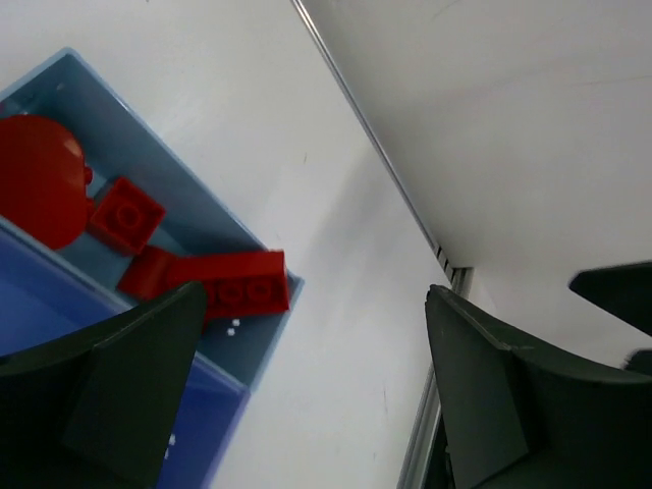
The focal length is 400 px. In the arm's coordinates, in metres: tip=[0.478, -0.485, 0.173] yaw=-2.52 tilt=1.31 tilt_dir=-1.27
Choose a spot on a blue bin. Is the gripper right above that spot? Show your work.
Blue bin: pixel (46, 303)
Where the gripper would land: (135, 316)
Error right in the image: about -0.049 m
Error up in the image: about 0.002 m
Image right, in the arm's axes = (cos(yaw), sin(yaw)) = (cos(-2.52), sin(-2.52)) = (-0.813, -0.582)
Image up, in the arm's axes = (-sin(yaw), cos(yaw)) = (0.582, -0.813)
Move = error right * image right + error up * image up = -0.049 * (-0.813, -0.582) + 0.002 * (0.582, -0.813) = (0.041, 0.027) m
New position = tip + move = (0.478, -0.485) + (0.041, 0.027) = (0.519, -0.458) m
Length of the move = sqrt(0.041^2 + 0.027^2) = 0.049 m
Lined up (within 0.02 m)? 0.049 >= 0.02, so no
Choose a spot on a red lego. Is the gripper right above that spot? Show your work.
Red lego: pixel (127, 216)
Where the gripper would land: (135, 316)
Error right in the image: about -0.023 m
Error up in the image: about 0.052 m
Image right, in the arm's axes = (cos(yaw), sin(yaw)) = (cos(-2.52), sin(-2.52)) = (-0.813, -0.582)
Image up, in the arm's axes = (-sin(yaw), cos(yaw)) = (0.582, -0.813)
Move = error right * image right + error up * image up = -0.023 * (-0.813, -0.582) + 0.052 * (0.582, -0.813) = (0.049, -0.029) m
New position = tip + move = (0.478, -0.485) + (0.049, -0.029) = (0.527, -0.514) m
Length of the move = sqrt(0.049^2 + (-0.029)^2) = 0.057 m
Lined up (within 0.02 m)? 0.057 >= 0.02, so no
